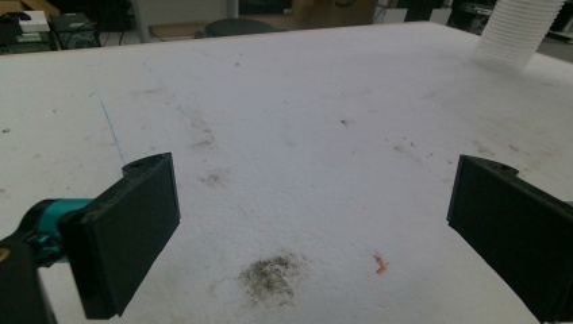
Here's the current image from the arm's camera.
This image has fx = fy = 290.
### distance from camera to the spot at pixel (193, 197) in centimeters?
16.9

### From this vantage point, how far off is the spot at pixel (226, 255) in centimeters?
14.1

### Is the spot at pixel (111, 174) farther from the camera than the spot at pixel (208, 226), or is it the other way around?
spot at pixel (111, 174)

### I want to know how far the spot at pixel (483, 116) is from the camera. Use centimeters.
29.4

### Of the spot at pixel (184, 165) and the spot at pixel (47, 280), which has the smaller depth?
spot at pixel (47, 280)

### Determine the distance from the spot at pixel (483, 116) to the spot at pixel (184, 165). Use centimeters.
28.9

